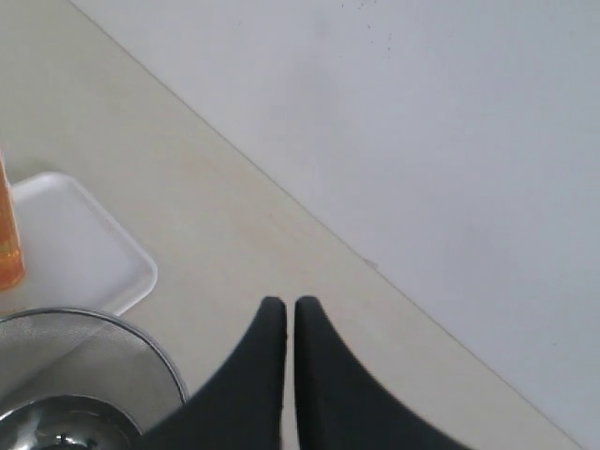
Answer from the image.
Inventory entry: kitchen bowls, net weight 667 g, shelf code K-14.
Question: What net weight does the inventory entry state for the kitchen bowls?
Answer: 667 g

Question: Which object has the greater depth, pixel (586, 336) or pixel (245, 235)? Reply in plain English.
Answer: Pixel (245, 235), by depth.

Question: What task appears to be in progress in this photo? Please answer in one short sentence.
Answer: A gripper appears to be positioned over a surface, possibly to handle the items at the left, although the exact task is unclear.

Question: How far are the spot at (449, 140) and the bare tabletop at (234, 215) from each other? No need to be exact. Reply in plain English.
Answer: About 289 mm apart.

Question: From the camera, how far is the bare tabletop at (234, 215)? No need to be exact. Reply in plain English.
Answer: 618 mm or so.

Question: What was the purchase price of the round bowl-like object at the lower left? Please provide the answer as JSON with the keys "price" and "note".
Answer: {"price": null, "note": "The price cannot be determined from the photo."}

Question: What's the z-distance of the spot at (449, 140) from the camera? No need to be exact. Reply in plain English.
Answer: It's about 481 mm away.

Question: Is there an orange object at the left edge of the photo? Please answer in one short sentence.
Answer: Yes, an orange object is partly visible at the left edge.

